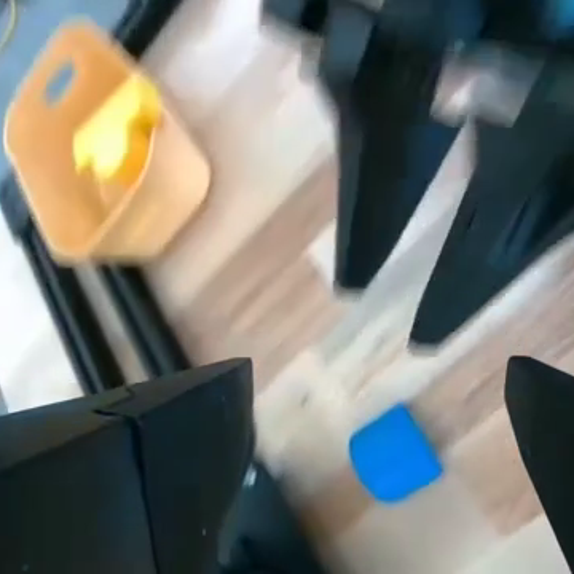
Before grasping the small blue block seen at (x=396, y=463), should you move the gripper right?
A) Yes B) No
A
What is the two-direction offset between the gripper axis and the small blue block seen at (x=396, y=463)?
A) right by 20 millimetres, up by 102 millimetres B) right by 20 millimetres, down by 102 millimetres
B
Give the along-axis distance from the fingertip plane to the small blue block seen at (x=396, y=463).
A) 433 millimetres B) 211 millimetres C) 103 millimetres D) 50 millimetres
C
